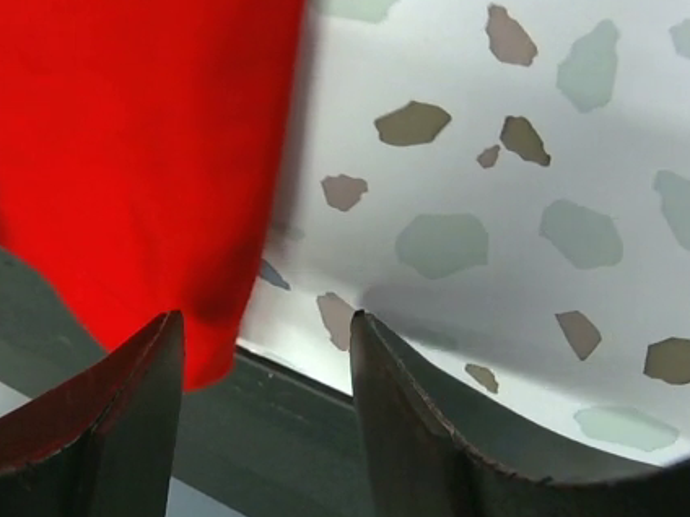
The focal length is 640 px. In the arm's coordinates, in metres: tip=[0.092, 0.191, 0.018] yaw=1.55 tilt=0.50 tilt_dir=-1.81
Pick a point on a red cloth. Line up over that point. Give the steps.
Red cloth: pixel (28, 44)
Going straight down, the gripper lands at: (291, 282)
Error right in the picture ≈ -0.059 m
Error up in the picture ≈ 0.052 m
Picture right, in the arm's axes = (cos(yaw), sin(yaw)) = (cos(1.55), sin(1.55)) = (0.021, 1.000)
Picture up, in the arm's axes = (-sin(yaw), cos(yaw)) = (-1.000, 0.021)
Move = error right × picture right + error up × picture up = -0.059 × (0.021, 1.000) + 0.052 × (-1.000, 0.021) = (-0.053, -0.058) m
New position = tip + move = (0.092, 0.191) + (-0.053, -0.058) = (0.039, 0.133) m
Length of the move = √((-0.053)² + (-0.058)²) = 0.079 m
Lined up to begin with (within 0.02 m)? 0.079 ≥ 0.02, so no
